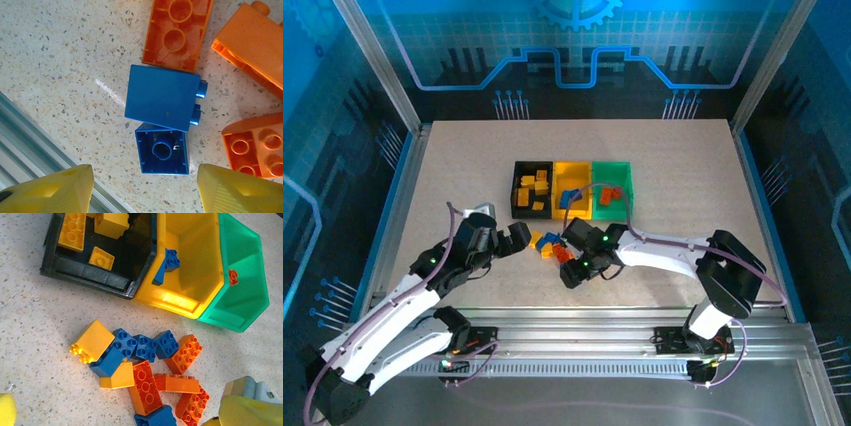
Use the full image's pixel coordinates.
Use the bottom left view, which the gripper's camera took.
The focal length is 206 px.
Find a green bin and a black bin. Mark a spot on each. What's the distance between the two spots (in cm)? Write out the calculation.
Green bin: at (243, 308), depth ≈ 37.5 cm
Black bin: at (87, 274), depth ≈ 24.0 cm
Offset in the image plane ≈ 27.1 cm
Depth offset = 37.5 − 24.0 = 13.5 cm
Straight-line distance = √(offset in the image plane² + depth offset²) = √(27.1² + 13.5²) = 30.3 cm
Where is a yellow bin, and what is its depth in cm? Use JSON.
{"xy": [182, 300], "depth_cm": 29.8}
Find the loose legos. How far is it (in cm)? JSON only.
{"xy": [146, 366], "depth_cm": 27.3}
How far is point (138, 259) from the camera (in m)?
0.262
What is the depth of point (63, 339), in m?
0.250
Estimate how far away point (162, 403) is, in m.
0.270
